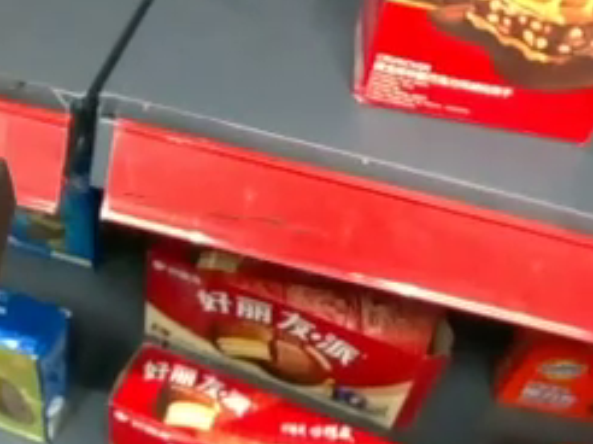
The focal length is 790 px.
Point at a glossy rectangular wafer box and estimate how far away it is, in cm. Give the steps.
Position in the image: (345, 343)
Edge pixels: (148, 279), (436, 375)
Span in pixels = √((436 − 148)² + (375 − 279)²) = 304 px
Physical span ≈ 25.1 cm
Depth = focal length × physical span / span in pixels = 790 × 25.1 / 304 = 65.2 cm
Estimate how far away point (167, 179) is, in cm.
31.4
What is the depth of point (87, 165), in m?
0.34
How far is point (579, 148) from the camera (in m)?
0.33
